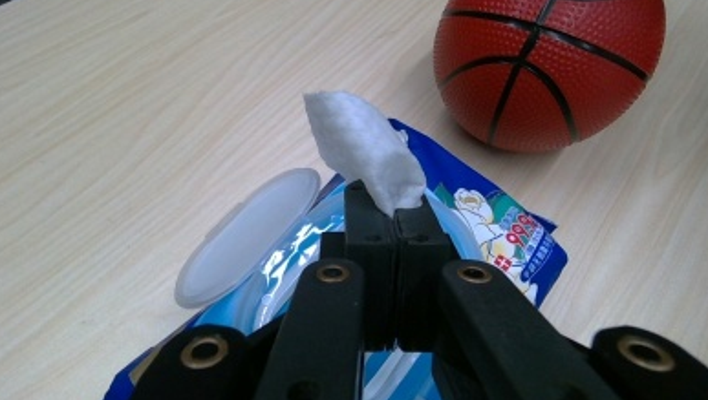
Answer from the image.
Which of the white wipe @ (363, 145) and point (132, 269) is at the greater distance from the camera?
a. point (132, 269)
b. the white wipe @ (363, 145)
a
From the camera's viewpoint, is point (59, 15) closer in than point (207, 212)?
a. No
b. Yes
a
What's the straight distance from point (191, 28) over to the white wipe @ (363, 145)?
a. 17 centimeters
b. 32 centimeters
b
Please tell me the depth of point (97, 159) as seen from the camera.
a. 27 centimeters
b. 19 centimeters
a
